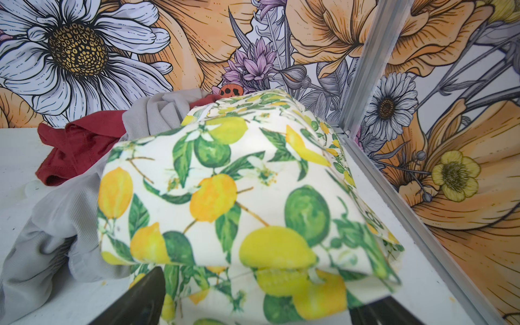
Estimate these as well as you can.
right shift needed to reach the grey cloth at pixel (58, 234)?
no
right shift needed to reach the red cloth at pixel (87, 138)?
no
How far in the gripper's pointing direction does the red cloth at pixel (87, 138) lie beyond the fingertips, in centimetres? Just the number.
21.7
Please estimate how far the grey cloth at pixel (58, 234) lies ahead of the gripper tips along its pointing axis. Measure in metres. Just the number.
0.042
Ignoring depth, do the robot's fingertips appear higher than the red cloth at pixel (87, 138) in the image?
no
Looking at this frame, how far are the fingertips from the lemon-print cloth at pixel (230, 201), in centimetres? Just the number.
4.3
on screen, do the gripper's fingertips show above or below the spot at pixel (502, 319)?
above
